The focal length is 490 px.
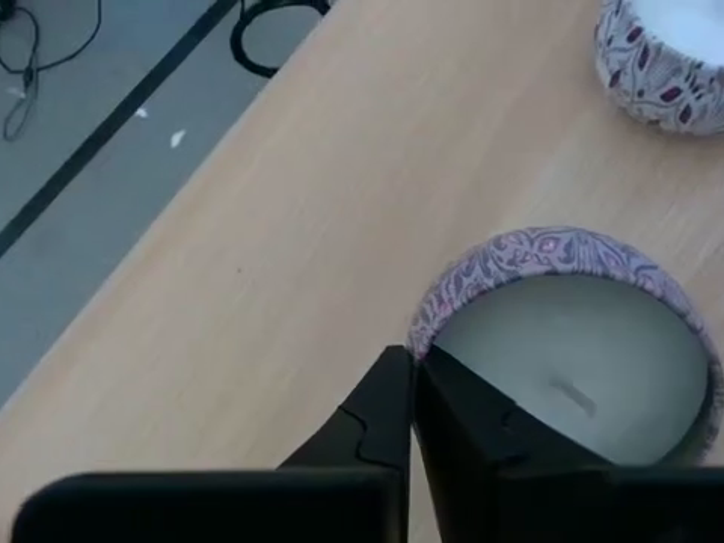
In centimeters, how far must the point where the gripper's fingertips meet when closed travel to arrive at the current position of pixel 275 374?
6.2

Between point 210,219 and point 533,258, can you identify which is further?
point 210,219

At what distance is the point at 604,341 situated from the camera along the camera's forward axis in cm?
10.8

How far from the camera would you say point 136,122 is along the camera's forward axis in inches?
60.48

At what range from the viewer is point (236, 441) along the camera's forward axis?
0.505 feet

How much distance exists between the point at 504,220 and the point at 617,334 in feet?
0.194

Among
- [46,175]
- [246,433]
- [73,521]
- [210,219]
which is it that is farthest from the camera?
[46,175]

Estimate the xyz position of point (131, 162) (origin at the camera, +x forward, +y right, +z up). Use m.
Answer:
(1.497, -0.709, 0.337)

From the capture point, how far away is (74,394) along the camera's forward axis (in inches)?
6.77

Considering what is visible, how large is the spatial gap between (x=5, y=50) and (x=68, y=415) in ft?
7.068

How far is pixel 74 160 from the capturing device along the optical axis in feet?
5.082

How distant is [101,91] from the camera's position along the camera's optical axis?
1602mm

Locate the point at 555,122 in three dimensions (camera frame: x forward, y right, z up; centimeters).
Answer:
(16.2, 6.4, 4.9)

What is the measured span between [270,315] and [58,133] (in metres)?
1.792

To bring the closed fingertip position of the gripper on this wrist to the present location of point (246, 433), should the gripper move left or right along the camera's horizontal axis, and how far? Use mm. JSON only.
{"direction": "left", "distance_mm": 46}

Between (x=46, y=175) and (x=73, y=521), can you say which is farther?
(x=46, y=175)

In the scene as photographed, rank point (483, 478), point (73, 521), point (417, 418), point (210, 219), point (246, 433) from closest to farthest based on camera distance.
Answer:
point (73, 521) → point (483, 478) → point (417, 418) → point (246, 433) → point (210, 219)

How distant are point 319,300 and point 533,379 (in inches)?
2.93

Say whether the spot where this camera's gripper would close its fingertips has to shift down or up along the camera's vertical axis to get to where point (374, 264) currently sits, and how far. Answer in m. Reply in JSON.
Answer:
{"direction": "up", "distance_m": 0.023}

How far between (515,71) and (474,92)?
1.6cm

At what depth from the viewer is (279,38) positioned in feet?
4.822

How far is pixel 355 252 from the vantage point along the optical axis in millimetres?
163

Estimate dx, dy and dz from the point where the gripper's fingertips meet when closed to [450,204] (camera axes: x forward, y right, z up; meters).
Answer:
(0.052, 0.019, 0.042)

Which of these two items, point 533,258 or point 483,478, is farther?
point 533,258

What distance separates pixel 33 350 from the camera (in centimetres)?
139.6

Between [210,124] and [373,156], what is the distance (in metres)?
1.439

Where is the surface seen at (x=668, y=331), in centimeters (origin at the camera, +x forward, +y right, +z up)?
(10.4, 6.5, -1.3)
